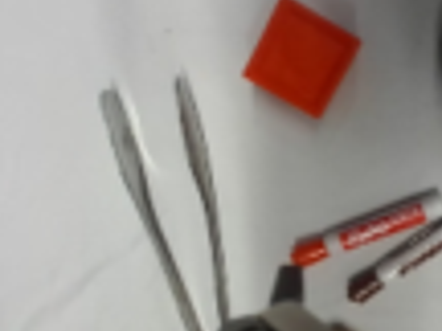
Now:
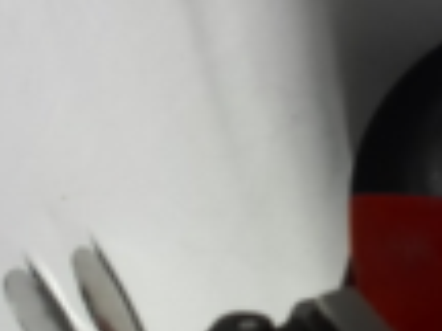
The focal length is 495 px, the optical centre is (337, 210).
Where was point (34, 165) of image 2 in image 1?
out of view
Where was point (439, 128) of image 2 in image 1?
out of view
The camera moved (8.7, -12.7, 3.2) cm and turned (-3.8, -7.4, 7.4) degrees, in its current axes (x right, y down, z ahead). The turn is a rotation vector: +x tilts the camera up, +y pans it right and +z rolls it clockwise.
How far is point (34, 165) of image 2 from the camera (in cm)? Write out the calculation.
Same point in image 1: out of view, so can't triangulate
Estimated depth ≈ 31.5 cm
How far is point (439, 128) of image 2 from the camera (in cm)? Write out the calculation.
Same point in image 1: out of view, so can't triangulate
Estimated depth ≈ 28.4 cm
